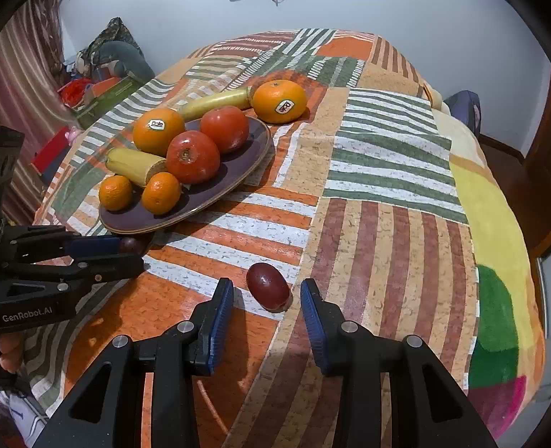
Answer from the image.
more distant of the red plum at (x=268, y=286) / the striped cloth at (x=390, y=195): The striped cloth
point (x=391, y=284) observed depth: 0.115 meters
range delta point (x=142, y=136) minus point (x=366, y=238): 0.068 meters
